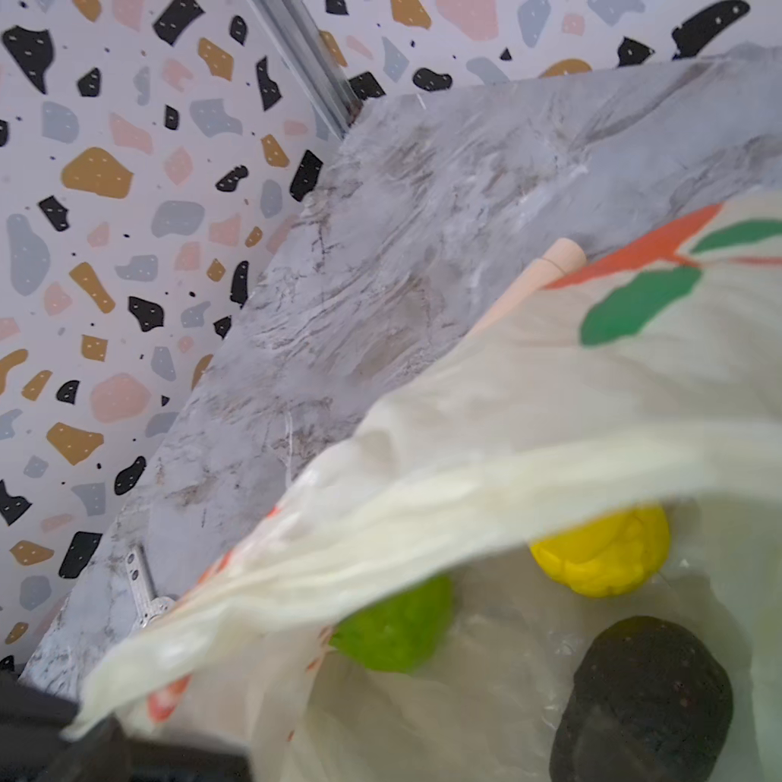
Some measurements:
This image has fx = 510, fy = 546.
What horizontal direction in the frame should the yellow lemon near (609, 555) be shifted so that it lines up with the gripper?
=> left
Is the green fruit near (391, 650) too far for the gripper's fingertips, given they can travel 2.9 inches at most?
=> Yep.
